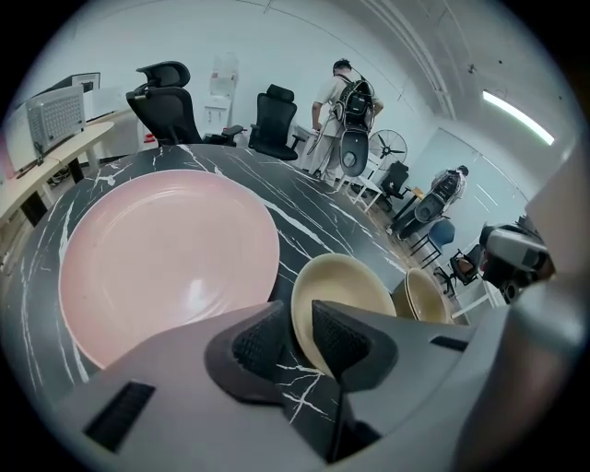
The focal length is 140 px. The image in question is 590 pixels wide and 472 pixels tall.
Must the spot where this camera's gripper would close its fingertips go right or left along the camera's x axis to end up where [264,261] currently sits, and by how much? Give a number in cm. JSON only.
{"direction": "left", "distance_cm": 3.8}

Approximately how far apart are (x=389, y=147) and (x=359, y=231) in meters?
2.915

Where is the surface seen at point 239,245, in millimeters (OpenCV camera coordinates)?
(-64, 12, 153)

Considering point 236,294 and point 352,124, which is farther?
point 352,124

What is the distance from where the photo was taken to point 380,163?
195.7 centimetres

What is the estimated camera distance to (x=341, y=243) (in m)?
0.238

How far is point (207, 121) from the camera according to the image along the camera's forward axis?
1.086 metres

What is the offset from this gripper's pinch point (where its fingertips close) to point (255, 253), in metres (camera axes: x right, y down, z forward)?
(-0.049, -0.034, 0.033)

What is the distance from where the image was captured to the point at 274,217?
222 mm

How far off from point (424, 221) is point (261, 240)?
8.531ft

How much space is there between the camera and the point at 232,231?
0.163 metres

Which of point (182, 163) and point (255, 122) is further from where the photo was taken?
point (255, 122)

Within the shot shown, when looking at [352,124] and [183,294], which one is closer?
[183,294]

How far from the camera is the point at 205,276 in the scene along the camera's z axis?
0.120 m

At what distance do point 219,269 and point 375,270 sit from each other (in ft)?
0.791

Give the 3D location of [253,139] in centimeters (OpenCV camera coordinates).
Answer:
(-46.6, -107.3, 134.1)

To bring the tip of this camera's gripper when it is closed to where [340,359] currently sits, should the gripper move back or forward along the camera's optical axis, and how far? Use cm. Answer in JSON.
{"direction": "back", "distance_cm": 4.8}

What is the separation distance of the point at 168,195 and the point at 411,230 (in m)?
2.756

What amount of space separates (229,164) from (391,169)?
3564 millimetres

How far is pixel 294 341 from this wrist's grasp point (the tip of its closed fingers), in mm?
50

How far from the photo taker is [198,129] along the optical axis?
1.114 m

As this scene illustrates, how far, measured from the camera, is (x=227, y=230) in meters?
0.161

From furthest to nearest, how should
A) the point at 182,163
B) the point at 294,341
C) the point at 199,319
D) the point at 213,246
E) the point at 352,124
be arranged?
the point at 352,124
the point at 182,163
the point at 213,246
the point at 294,341
the point at 199,319

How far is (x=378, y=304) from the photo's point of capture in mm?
130

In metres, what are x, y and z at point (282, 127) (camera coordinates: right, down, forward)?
(-0.151, -1.337, 1.467)

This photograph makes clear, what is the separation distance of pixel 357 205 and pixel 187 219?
2452 millimetres

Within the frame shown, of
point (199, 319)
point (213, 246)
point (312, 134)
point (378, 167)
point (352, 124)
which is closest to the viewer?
point (199, 319)
